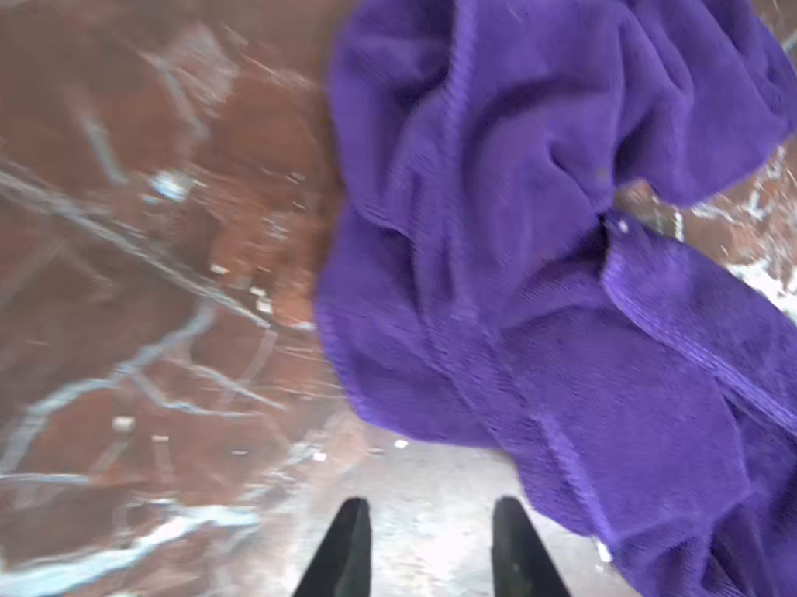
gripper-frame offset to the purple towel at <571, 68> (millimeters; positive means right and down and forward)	(52, -54, 126)
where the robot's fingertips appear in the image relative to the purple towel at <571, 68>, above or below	below
